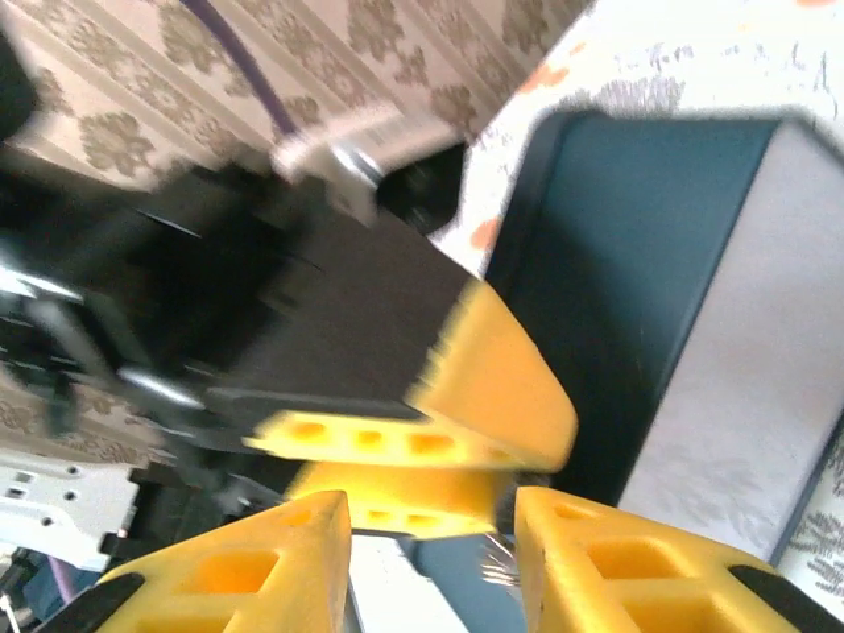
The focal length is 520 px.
From the wrist camera view, how far is the small metallic glint at (499, 565) from the fingertips?
I'd put it at 6.6 cm.
